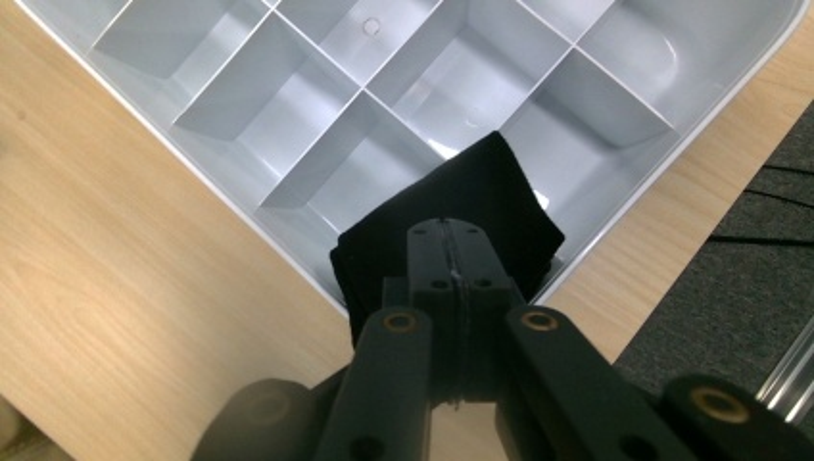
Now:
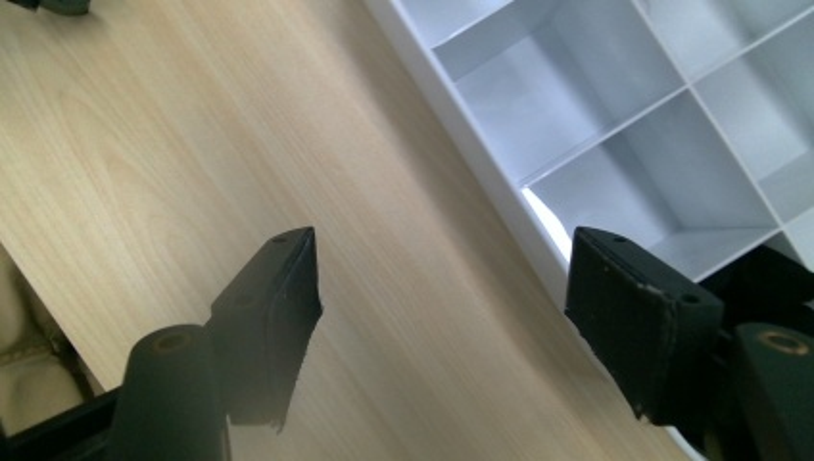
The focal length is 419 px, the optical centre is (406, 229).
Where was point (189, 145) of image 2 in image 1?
[70, 235]
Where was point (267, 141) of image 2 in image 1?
[126, 214]
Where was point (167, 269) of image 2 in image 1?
[79, 334]
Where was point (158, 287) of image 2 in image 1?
[76, 350]
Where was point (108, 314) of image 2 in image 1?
[44, 382]
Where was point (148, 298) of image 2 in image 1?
[71, 361]
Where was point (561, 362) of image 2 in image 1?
hidden
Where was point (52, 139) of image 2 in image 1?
out of view
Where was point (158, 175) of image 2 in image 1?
[54, 265]
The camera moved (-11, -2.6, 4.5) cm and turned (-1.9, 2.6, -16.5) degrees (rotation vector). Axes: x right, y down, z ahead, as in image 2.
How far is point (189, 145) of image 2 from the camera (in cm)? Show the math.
Same point in image 1: (70, 235)
Lens distortion: small
Without the rotation = (70, 235) rotated by (1.9, -2.6, 16.5) degrees = (51, 119)
Parallax in x = 51 - 189 = -138 px
Pixels from centre = 51 - 406 = -355 px
Depth = (focal length * move right - pixels from centre * move ahead) / parallax = (419 * (-11) - (-355) * 4.5) / (-138) = (-4609 - (-1597.5)) / (-138) = -3011.5 / (-138) = 21.8 cm
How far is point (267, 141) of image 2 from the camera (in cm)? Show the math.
Same point in image 1: (126, 214)
Lens distortion: small
Without the rotation = (126, 214) rotated by (1.9, -2.6, 16.5) degrees = (115, 115)
Parallax in x = 115 - 267 = -152 px
Pixels from centre = 115 - 406 = -291 px
Depth = (focal length * move right - pixels from centre * move ahead) / parallax = (419 * (-11) - (-291) * 4.5) / (-152) = (-4609 - (-1309.5)) / (-152) = -3299.5 / (-152) = 21.7 cm
